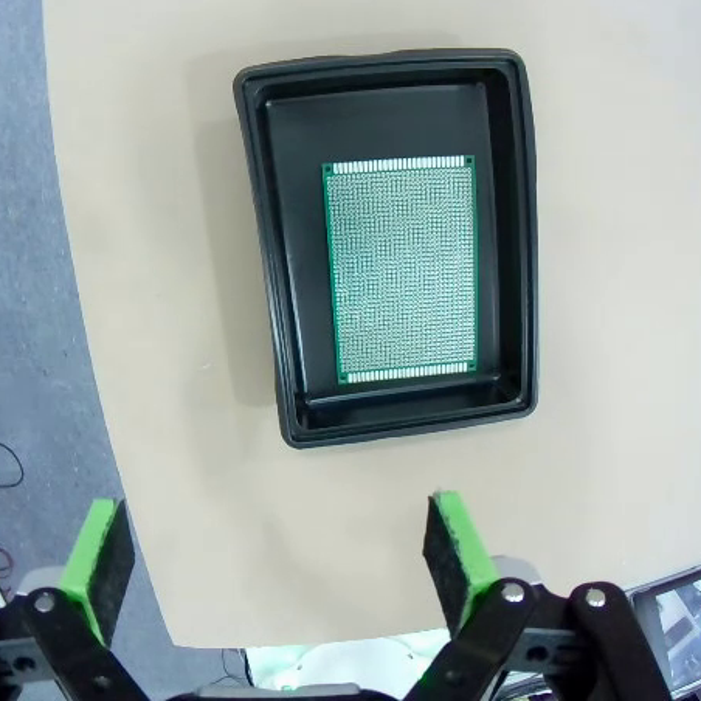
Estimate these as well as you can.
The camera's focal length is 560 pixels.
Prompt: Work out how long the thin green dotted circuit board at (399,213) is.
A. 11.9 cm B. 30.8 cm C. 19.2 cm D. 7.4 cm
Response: A. 11.9 cm

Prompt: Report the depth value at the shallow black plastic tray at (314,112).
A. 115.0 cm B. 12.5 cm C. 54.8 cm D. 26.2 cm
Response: D. 26.2 cm

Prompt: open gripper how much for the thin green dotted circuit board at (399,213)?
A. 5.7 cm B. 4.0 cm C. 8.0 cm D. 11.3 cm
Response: C. 8.0 cm

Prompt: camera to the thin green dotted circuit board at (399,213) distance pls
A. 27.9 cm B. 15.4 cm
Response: A. 27.9 cm

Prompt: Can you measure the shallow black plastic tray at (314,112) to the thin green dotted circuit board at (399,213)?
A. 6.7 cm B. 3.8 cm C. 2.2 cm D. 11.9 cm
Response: A. 6.7 cm

